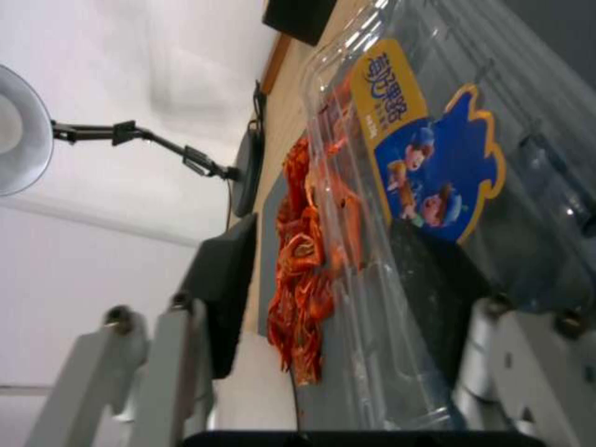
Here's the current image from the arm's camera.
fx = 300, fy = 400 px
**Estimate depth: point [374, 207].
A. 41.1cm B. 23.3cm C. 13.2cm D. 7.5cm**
B

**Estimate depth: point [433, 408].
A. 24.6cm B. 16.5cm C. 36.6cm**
B

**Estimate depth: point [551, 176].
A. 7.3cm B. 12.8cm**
B

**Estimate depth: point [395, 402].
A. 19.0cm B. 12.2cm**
A

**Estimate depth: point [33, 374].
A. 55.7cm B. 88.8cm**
B

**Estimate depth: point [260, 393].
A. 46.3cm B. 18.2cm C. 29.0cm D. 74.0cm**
C

